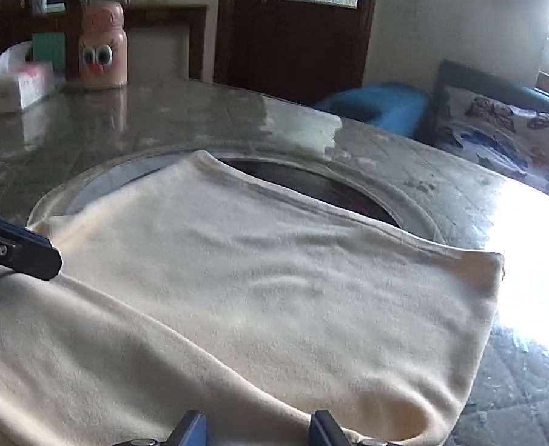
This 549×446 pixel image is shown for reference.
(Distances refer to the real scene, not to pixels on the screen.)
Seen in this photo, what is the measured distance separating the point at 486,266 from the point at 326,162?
0.216 metres

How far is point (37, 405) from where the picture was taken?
15.3 centimetres

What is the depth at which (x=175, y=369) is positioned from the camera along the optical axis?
17.2 centimetres

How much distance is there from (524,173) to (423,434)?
1548 millimetres

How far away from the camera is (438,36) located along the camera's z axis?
178.5cm

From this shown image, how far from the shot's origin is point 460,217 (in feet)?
1.273

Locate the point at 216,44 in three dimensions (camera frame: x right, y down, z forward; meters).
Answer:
(-0.308, -1.021, 2.394)

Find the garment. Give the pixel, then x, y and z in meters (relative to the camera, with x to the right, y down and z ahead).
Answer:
[258,309], at (-0.009, 0.046, 0.237)

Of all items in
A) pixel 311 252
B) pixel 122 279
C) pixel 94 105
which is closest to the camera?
pixel 122 279

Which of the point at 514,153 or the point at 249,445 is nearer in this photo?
the point at 249,445

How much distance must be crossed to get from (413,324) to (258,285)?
0.091 metres

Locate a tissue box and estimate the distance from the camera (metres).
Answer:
[12,88], 0.548 metres

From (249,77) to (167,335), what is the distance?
2.516 metres

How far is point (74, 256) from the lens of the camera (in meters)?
0.262

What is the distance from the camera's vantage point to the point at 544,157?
1.487m

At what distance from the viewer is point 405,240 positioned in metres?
0.319

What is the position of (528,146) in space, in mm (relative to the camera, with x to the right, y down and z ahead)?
(952, -334, 1508)

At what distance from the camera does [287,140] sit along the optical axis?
505 mm

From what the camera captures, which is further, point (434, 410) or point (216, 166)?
point (216, 166)
